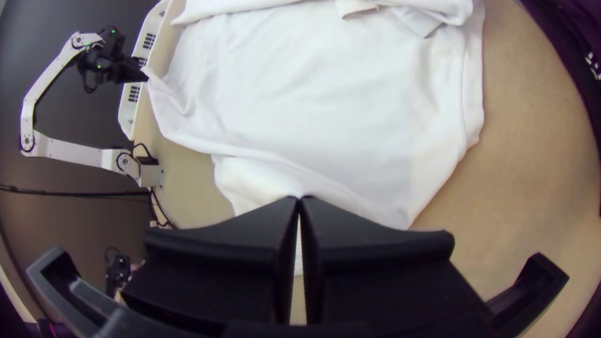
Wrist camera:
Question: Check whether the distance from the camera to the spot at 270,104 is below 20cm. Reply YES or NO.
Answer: NO.

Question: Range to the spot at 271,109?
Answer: Its depth is about 26.9cm.

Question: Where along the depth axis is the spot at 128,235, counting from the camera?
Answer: Maybe 155.4cm.

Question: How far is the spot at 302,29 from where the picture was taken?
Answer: It's roughly 23.8cm from the lens.

